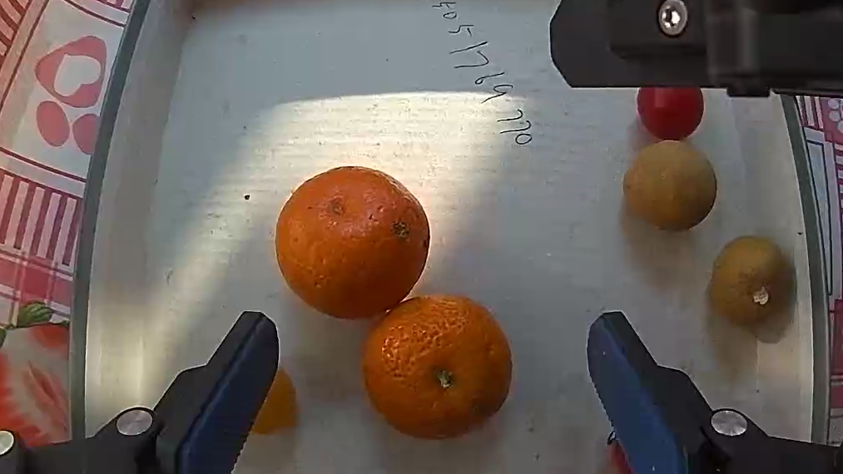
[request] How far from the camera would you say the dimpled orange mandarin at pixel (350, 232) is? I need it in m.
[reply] ~0.116 m
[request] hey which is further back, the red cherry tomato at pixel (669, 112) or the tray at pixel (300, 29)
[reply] the tray
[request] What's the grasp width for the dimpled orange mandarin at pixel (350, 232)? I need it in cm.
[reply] ~3.7 cm
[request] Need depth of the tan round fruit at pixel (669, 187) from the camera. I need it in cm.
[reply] ~13.2 cm
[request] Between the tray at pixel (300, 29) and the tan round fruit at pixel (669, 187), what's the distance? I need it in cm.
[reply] ~13.0 cm
